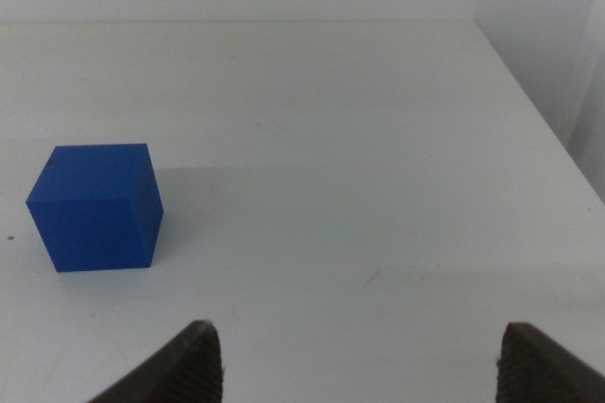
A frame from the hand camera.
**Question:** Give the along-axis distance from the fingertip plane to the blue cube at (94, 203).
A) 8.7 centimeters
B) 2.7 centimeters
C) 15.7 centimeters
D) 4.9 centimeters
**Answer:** C) 15.7 centimeters

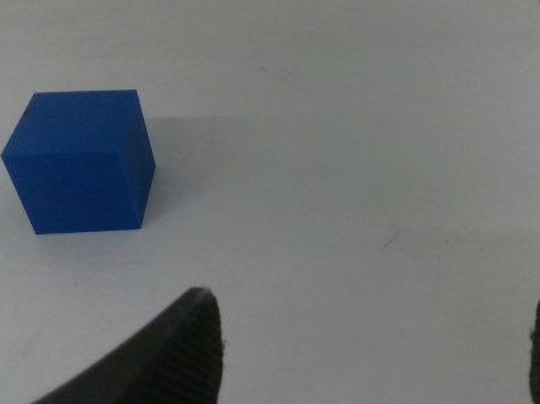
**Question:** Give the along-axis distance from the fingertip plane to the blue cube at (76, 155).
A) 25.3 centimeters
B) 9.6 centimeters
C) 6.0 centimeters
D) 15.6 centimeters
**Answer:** D) 15.6 centimeters

